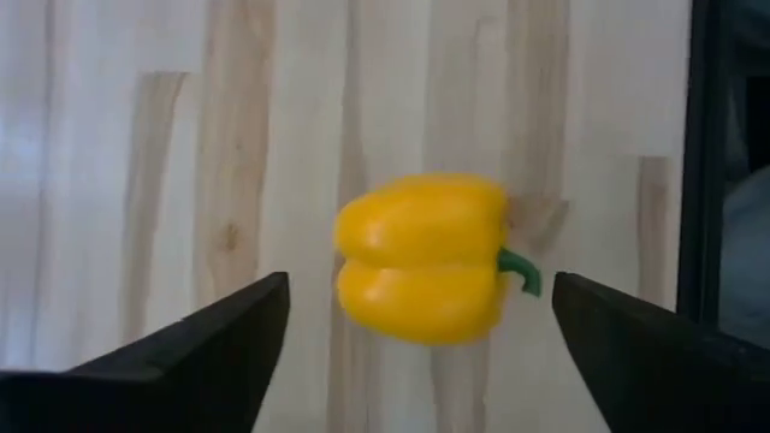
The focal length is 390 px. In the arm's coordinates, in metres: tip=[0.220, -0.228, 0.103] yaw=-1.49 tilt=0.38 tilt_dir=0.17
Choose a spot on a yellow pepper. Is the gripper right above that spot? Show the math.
Yellow pepper: at (421, 230)
Where the gripper would land: (419, 272)
Error right in the image ~ 0.001 m
Error up in the image ~ 0.016 m
Image right, in the arm's axes = (cos(yaw), sin(yaw)) = (cos(-1.49), sin(-1.49)) = (0.081, -0.997)
Image up, in the arm's axes = (-sin(yaw), cos(yaw)) = (0.997, 0.081)
Move = error right * image right + error up * image up = 0.001 * (0.081, -0.997) + 0.016 * (0.997, 0.081) = (0.016, 0.000) m
Target = tip + move = (0.220, -0.228) + (0.016, 0.000) = (0.236, -0.228) m
Length of the move = sqrt(0.016**2 + 0.000**2) = 0.016 m
Lined up (within 0.02 m)? 0.016 < 0.02, so yes
